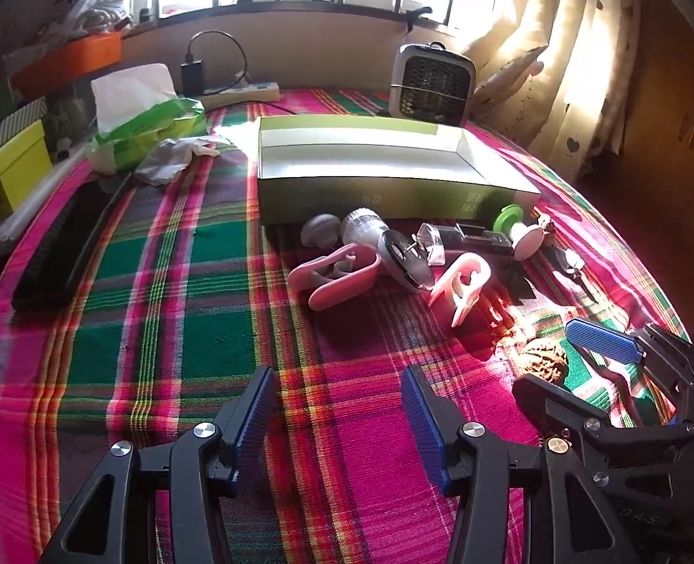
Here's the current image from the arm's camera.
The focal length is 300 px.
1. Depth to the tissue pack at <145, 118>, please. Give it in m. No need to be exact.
0.24
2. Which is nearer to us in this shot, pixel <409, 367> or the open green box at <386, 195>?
pixel <409, 367>
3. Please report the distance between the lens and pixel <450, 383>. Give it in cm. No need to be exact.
13
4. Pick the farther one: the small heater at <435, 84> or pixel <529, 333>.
small heater at <435, 84>
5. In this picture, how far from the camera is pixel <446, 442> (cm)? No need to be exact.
7
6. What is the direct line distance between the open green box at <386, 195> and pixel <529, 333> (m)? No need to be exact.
0.13
